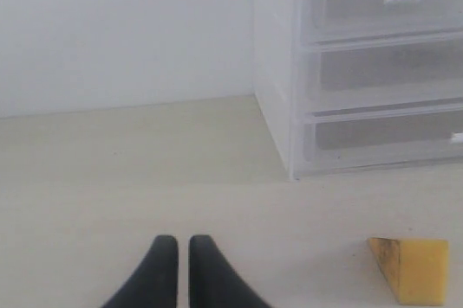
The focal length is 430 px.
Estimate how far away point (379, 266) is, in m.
0.354
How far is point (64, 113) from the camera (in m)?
0.701
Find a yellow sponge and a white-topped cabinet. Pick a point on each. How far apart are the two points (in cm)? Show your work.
Yellow sponge: pixel (413, 269), depth ≈ 31.2 cm
White-topped cabinet: pixel (362, 144), depth ≈ 46.1 cm
Offset in the image plane ≈ 10.2 cm
Depth offset = 46.1 - 31.2 = 14.9 cm
Distance = √(offset in the image plane² + depth offset²) = √(10.2² + 14.9²) = 18.1 cm
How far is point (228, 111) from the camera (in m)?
0.648
